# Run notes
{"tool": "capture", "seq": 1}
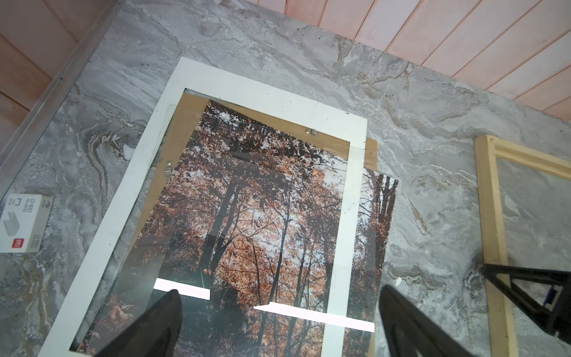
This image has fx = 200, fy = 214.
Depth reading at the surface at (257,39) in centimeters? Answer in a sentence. From the viewpoint of this photo, the surface at (257,39) is 33.6 cm away.
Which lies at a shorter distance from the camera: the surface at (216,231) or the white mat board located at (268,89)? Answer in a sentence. Of the two, the surface at (216,231) and the white mat board located at (268,89), the one nearest the camera is the surface at (216,231).
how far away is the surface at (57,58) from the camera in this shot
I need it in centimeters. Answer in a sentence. The image puts the surface at (57,58) at a depth of 29.8 cm.
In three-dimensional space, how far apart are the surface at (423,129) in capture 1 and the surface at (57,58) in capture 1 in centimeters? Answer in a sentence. A straight line from the surface at (423,129) in capture 1 to the surface at (57,58) in capture 1 would be 59.0 cm long.
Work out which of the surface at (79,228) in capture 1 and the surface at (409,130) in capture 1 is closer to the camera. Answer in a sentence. Between the surface at (79,228) in capture 1 and the surface at (409,130) in capture 1, the one closer to the camera is the surface at (79,228) in capture 1.
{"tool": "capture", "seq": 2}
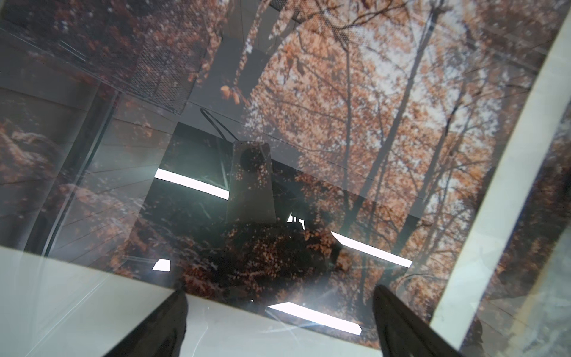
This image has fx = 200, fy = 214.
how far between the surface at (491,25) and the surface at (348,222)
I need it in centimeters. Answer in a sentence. The direct distance between the surface at (491,25) and the surface at (348,222) works out to 12.0 cm.
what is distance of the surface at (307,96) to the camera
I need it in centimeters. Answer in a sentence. From the look of it, the surface at (307,96) is 9.5 cm from the camera.
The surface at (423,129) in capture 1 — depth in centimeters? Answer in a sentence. The z-distance from the camera to the surface at (423,129) in capture 1 is 34.6 cm.
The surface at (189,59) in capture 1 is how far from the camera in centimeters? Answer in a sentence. The depth of the surface at (189,59) in capture 1 is 30.4 cm.
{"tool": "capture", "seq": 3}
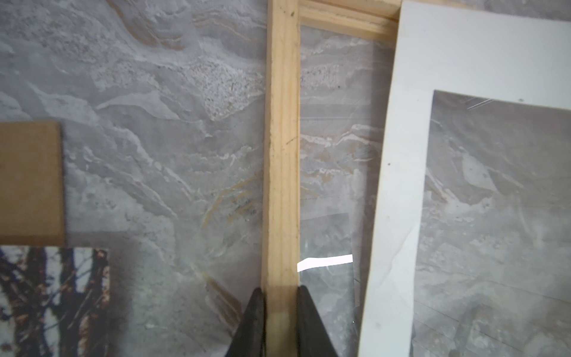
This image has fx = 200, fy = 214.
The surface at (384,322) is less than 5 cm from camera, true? no
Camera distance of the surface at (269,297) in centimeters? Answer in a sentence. The camera is separated from the surface at (269,297) by 9.0 cm.
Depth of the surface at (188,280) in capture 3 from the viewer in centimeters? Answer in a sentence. The distance between the lens and the surface at (188,280) in capture 3 is 9.9 cm.
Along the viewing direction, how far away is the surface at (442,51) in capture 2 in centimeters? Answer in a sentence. Measured from the camera, the surface at (442,51) in capture 2 is 10.2 cm away.
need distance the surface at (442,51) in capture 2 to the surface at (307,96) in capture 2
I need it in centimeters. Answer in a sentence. The 3D distance between the surface at (442,51) in capture 2 and the surface at (307,96) in capture 2 comes to 7.4 cm.
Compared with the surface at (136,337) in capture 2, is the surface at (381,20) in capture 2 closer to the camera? no
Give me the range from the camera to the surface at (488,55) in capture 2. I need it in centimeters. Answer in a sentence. Measured from the camera, the surface at (488,55) in capture 2 is 10.5 cm away.
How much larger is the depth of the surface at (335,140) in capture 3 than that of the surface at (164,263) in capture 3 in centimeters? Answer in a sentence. Seen from the camera, the surface at (335,140) in capture 3 lies further off than the surface at (164,263) in capture 3 by about 2.7 cm.
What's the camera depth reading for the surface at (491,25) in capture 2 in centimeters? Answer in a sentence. The camera is separated from the surface at (491,25) in capture 2 by 10.3 cm.
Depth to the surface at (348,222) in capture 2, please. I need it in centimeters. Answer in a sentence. The z-distance from the camera to the surface at (348,222) in capture 2 is 10.5 cm.
